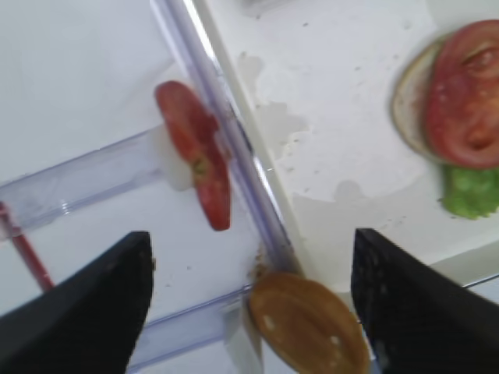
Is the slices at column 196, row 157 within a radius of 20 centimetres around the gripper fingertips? Yes.
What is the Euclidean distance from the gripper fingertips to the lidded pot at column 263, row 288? Lidded pot not found.
